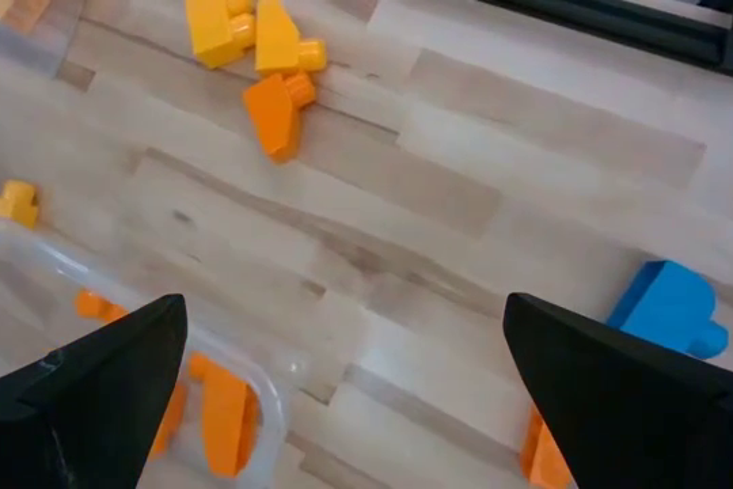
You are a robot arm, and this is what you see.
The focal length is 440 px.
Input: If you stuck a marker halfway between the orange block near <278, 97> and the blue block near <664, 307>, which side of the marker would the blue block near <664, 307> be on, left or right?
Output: right
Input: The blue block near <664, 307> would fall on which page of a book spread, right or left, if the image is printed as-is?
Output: right
